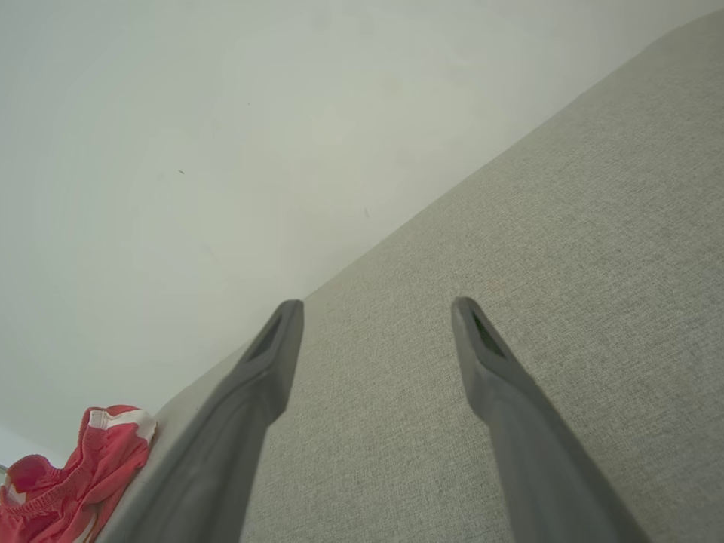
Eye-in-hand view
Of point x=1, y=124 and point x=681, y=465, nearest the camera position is point x=681, y=465.
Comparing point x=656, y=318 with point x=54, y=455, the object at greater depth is point x=54, y=455.
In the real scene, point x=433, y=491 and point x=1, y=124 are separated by 84 cm, point to point.
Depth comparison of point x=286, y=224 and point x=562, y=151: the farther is point x=286, y=224.
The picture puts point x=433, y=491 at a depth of 19 cm.
